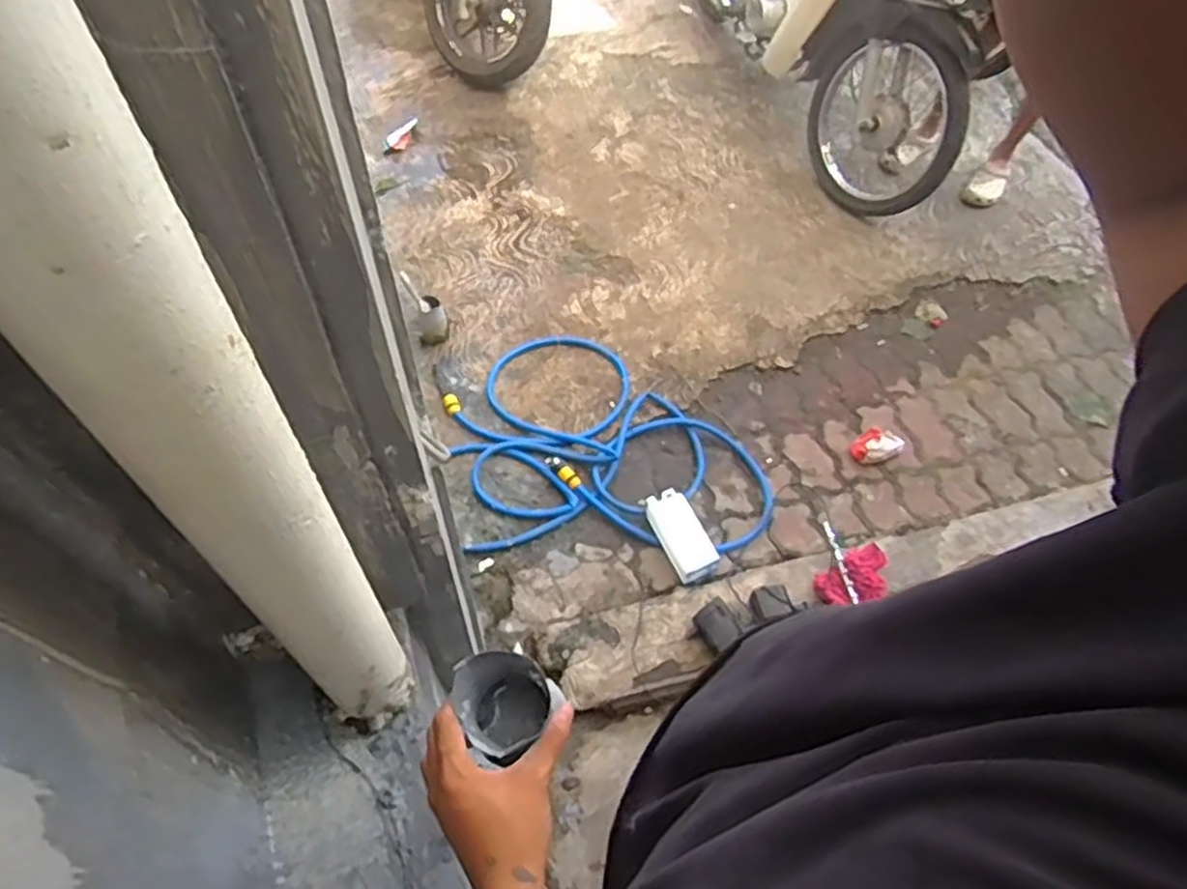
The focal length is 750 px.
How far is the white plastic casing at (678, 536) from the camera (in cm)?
173.4
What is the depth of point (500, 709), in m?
0.556
